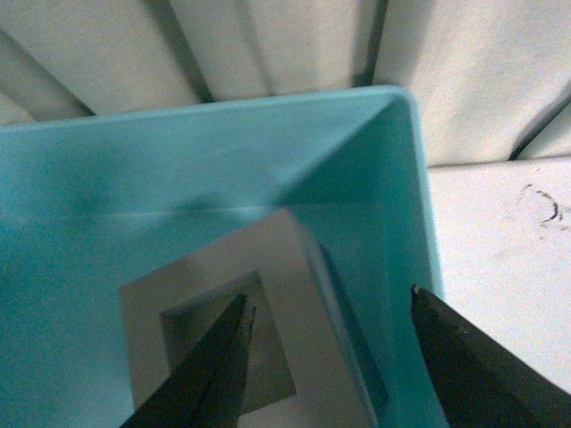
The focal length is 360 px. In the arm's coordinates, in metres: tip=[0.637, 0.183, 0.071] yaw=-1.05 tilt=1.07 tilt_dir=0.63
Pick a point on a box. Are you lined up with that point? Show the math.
Box: at (136, 207)
Spot straight below the gripper: (328, 333)
Gap right in the image ~ -0.144 m
Gap up in the image ~ 0.109 m
Image right, in the arm's axes = (cos(yaw), sin(yaw)) = (cos(-1.05), sin(-1.05)) = (0.498, -0.867)
Image up, in the arm's axes = (-sin(yaw), cos(yaw)) = (0.867, 0.498)
Move = gap right * image right + gap up * image up = -0.144 * (0.498, -0.867) + 0.109 * (0.867, 0.498) = (0.023, 0.179) m
Target = tip + move = (0.637, 0.183) + (0.023, 0.179) = (0.660, 0.362) m
Distance to move = sqrt(0.023**2 + 0.179**2) = 0.180 m
Lined up (within 0.02 m)? 0.180 >= 0.02, so no
